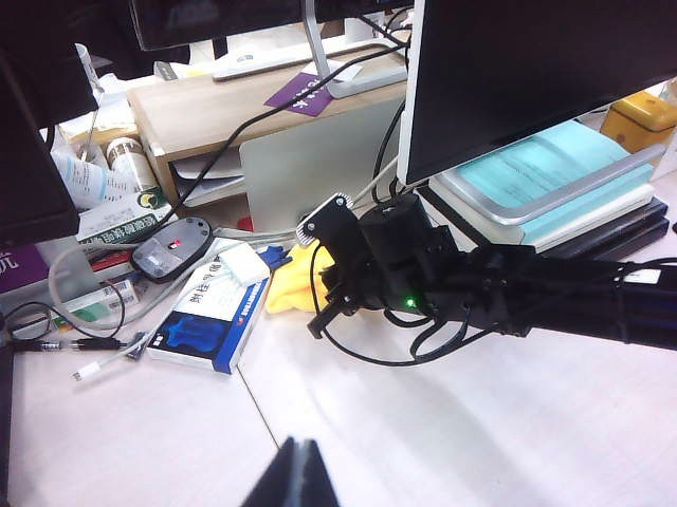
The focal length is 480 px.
[request] Please compute the straight-line distance between the rag near (x=281, y=292) and the mouse near (x=174, y=247).
[reply] 15.2 centimetres
[request] Estimate the true distance between the surface at (x=654, y=239) and the bare table near (x=476, y=421).
[reply] 40.7 centimetres
[request] I want to know how far the mouse near (x=174, y=247) is from the camera.
[reply] 61.2 centimetres
[request] I'd like the distance from the camera to the bare table near (x=476, y=421).
[reply] 49.4 centimetres
